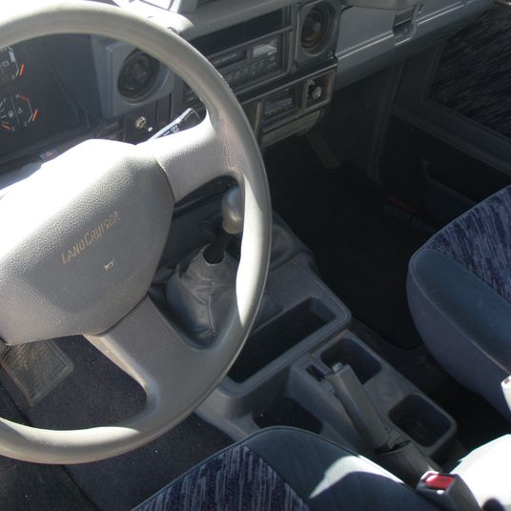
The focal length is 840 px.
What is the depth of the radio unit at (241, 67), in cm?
111.7
